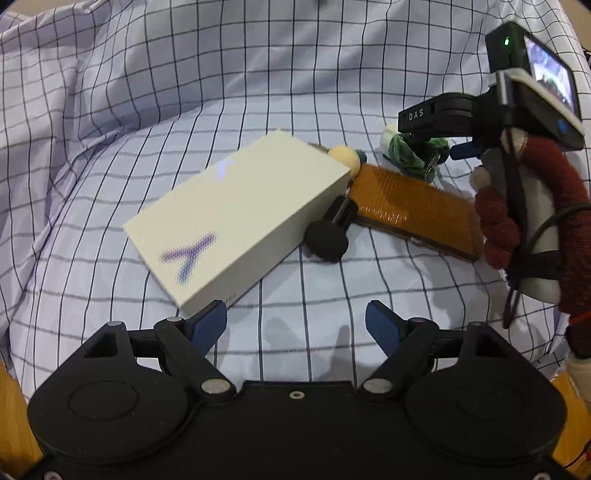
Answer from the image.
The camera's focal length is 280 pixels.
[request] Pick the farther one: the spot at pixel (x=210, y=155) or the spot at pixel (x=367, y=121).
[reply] The spot at pixel (x=367, y=121).
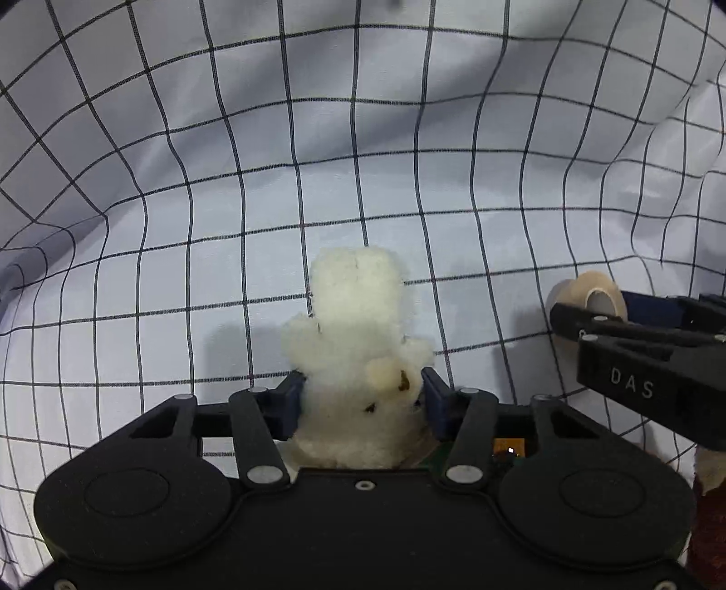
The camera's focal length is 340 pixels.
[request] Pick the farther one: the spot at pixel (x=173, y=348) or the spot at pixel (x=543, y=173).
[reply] The spot at pixel (x=543, y=173).
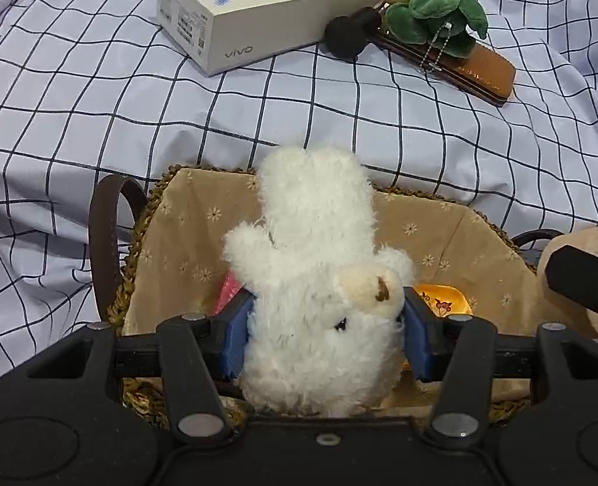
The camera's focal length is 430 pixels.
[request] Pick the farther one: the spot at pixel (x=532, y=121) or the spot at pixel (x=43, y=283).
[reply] The spot at pixel (x=532, y=121).
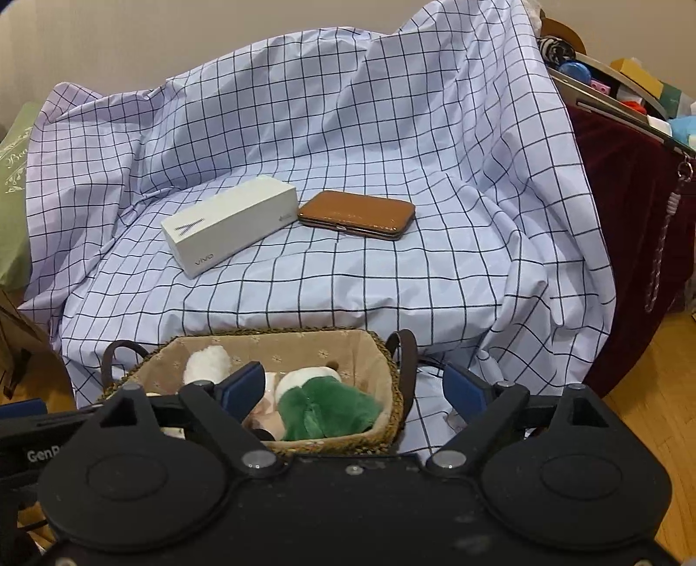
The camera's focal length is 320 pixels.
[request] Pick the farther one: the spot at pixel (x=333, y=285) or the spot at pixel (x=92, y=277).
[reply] The spot at pixel (x=92, y=277).
